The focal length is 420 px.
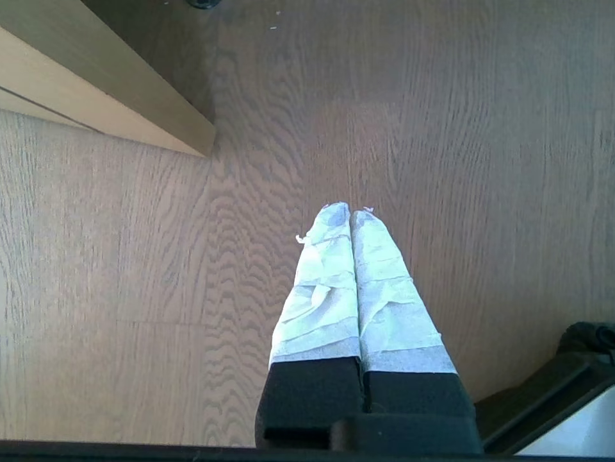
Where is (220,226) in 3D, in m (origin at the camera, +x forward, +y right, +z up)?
(0.593, -0.124, 0.007)

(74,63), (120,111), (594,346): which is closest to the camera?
(74,63)

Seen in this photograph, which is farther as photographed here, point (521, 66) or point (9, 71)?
point (521, 66)

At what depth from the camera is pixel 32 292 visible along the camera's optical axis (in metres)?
0.597

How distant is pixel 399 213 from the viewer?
591 millimetres

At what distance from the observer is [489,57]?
59.2 centimetres

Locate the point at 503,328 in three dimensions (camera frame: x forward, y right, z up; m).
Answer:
(0.585, 0.277, -0.137)

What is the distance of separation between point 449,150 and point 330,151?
0.168 meters

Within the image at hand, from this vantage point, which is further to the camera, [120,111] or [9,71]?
[120,111]

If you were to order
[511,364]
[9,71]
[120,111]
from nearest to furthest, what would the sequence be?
[9,71]
[120,111]
[511,364]

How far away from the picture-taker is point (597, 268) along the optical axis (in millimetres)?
582

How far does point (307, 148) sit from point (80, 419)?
0.512 m

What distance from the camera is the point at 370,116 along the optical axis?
1.952 feet

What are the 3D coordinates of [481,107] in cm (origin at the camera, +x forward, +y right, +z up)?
(59.1, 24.6, 17.5)

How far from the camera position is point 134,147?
1.938ft

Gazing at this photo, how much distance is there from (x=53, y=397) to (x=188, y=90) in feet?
1.593

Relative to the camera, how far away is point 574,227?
58.4 cm

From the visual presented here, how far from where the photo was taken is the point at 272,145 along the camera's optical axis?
59.6 cm

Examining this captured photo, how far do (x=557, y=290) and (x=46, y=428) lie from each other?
76.2 centimetres

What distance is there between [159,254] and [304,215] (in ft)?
0.699

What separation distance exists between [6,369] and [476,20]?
33.30 inches

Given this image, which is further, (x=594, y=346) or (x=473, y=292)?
(x=473, y=292)

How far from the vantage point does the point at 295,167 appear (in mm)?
595
